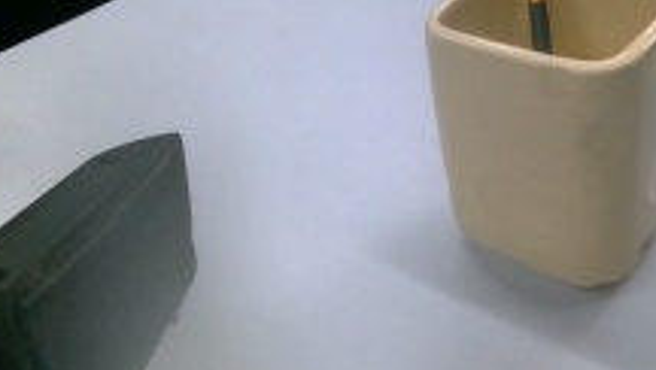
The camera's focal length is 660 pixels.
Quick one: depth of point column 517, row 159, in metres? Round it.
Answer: 0.23
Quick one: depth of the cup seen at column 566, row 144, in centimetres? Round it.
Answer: 21
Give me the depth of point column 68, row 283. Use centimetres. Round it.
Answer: 7
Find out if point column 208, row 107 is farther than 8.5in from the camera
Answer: Yes
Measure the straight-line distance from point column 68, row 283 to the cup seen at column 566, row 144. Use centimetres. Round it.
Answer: 18
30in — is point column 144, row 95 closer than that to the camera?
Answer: Yes
